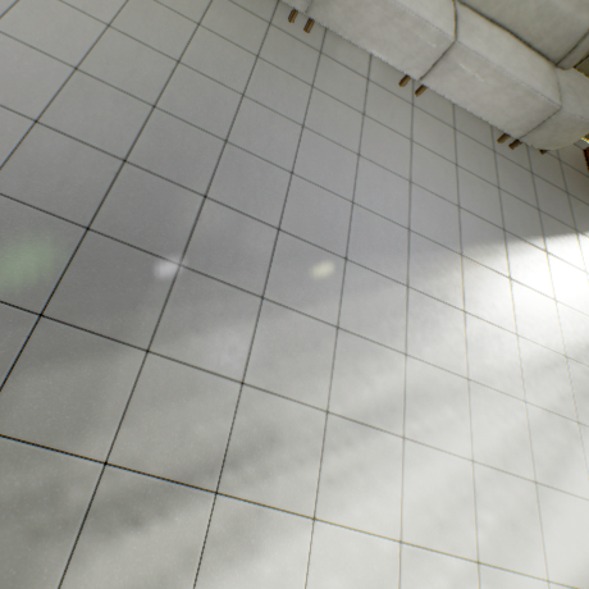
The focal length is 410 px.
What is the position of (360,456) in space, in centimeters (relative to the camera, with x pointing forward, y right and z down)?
(227, 34, 85)

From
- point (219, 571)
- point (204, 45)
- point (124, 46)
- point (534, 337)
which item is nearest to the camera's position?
point (219, 571)

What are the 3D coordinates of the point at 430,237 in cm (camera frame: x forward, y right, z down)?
(323, 103, -45)

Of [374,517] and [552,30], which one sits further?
[552,30]

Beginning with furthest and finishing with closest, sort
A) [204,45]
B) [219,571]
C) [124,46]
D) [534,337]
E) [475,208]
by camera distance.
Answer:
[475,208]
[534,337]
[204,45]
[124,46]
[219,571]

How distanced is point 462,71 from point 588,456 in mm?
3173

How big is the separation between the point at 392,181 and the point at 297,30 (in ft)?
5.37

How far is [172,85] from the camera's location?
261 centimetres

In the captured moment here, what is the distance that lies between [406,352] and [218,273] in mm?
1293

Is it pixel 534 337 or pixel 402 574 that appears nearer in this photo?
pixel 402 574

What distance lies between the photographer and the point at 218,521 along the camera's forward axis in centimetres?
182

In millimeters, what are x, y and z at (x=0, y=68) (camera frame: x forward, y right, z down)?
(2083, -1651, -1271)

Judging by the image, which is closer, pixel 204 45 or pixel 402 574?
pixel 402 574

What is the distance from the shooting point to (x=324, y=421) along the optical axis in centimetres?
224

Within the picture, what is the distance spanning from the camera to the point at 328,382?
7.67ft

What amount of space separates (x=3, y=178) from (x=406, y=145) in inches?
119

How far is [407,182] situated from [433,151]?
0.60m

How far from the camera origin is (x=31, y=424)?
161cm

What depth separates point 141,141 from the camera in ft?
7.67

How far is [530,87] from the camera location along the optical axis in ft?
12.2

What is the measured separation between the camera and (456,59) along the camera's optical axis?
11.7 feet

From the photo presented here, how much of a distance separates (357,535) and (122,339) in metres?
1.48

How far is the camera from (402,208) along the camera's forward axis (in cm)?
322
